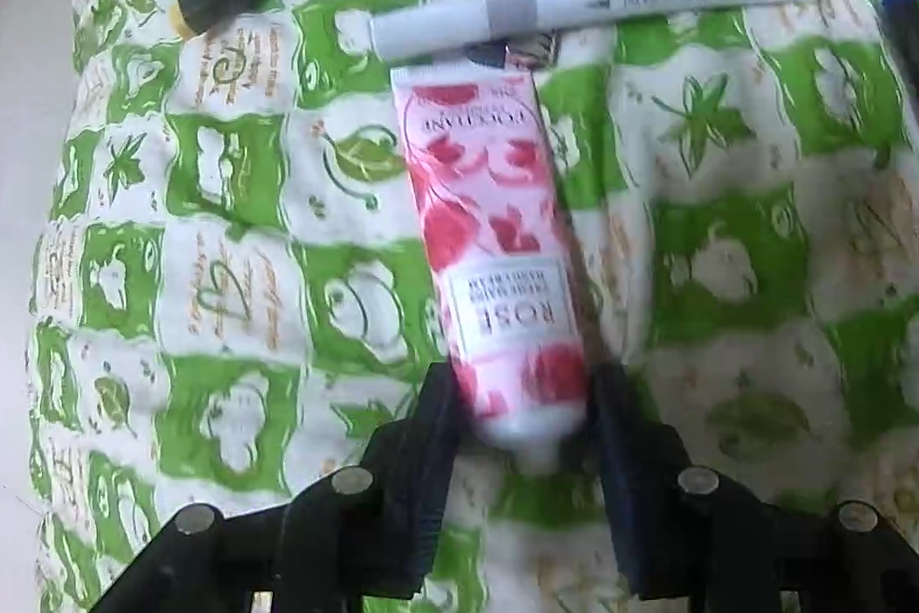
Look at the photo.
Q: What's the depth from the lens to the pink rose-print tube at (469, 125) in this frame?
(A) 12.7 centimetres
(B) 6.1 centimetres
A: A
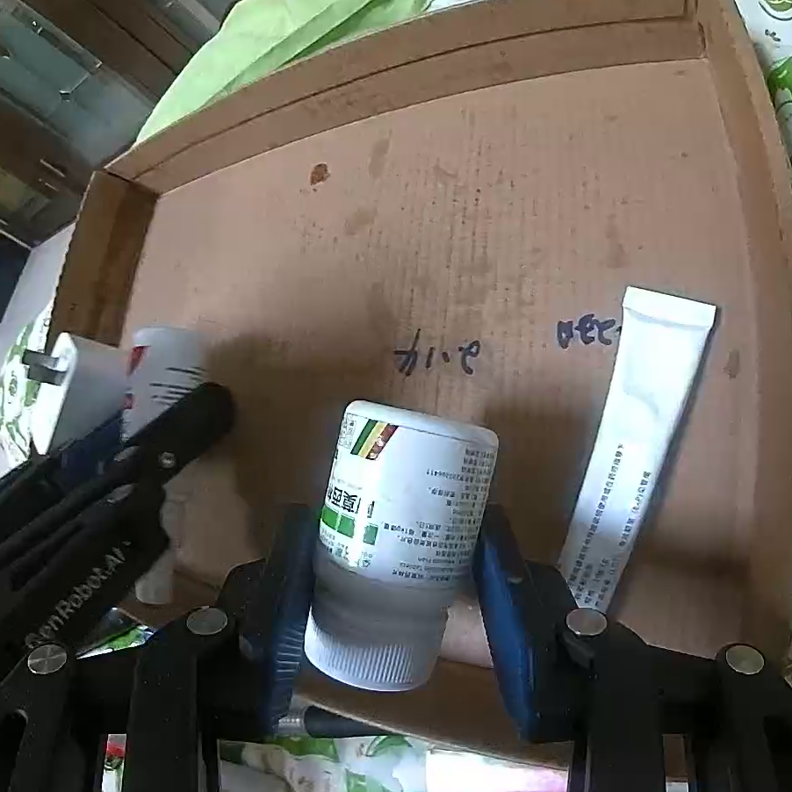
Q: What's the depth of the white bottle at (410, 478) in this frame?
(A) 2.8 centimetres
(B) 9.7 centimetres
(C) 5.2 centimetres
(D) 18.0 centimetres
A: B
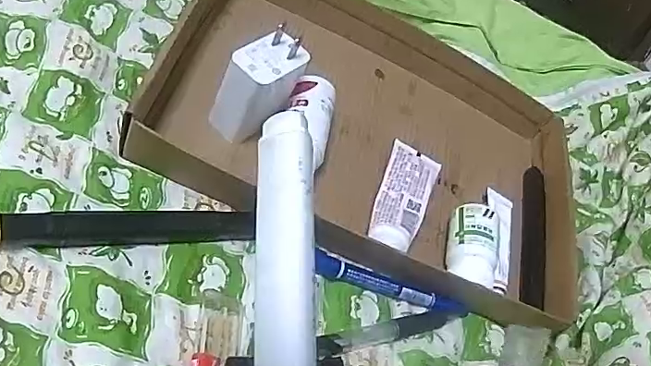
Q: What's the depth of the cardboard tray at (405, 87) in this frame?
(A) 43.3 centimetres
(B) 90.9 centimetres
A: A
